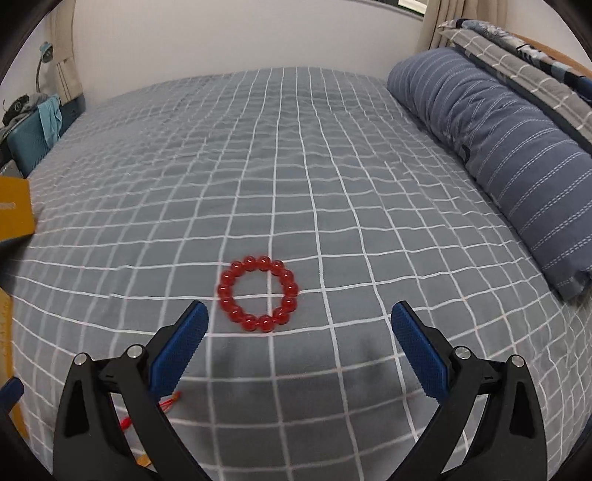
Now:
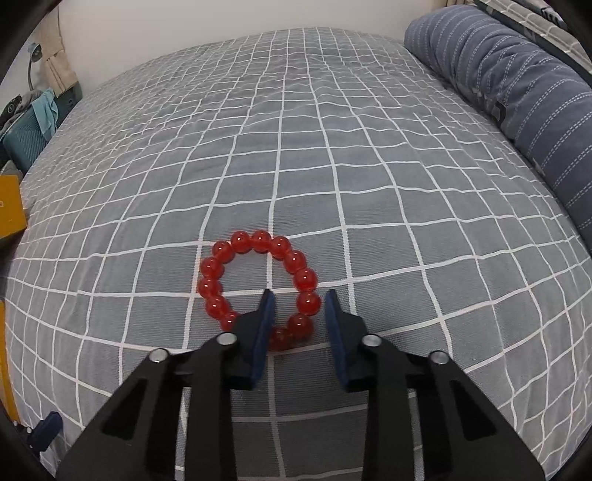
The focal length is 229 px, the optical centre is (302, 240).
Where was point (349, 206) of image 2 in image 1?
[325, 241]
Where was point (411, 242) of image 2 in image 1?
[367, 266]
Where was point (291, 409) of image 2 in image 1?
[286, 370]
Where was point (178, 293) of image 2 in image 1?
[204, 297]
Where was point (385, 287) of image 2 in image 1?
[346, 295]
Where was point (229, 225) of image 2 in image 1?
[240, 251]
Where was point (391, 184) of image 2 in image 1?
[356, 225]
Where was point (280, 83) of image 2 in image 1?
[274, 129]
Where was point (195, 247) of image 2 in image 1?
[216, 266]
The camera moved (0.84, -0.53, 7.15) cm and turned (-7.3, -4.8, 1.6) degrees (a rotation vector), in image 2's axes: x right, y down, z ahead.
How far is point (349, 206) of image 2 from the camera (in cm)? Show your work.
Same point in image 1: (325, 241)
Lens distortion: small
Corrected for the turn = (325, 241) rotated by (7.3, 4.8, -1.6) degrees = (344, 211)
Parallax in x = 344 − 349 = -5 px, too small to triangulate
Estimated depth ≈ 16.5 cm
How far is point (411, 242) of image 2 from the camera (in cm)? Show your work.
Same point in image 1: (367, 266)
Lens distortion: too large to triangulate
Estimated depth ≈ 14.4 cm
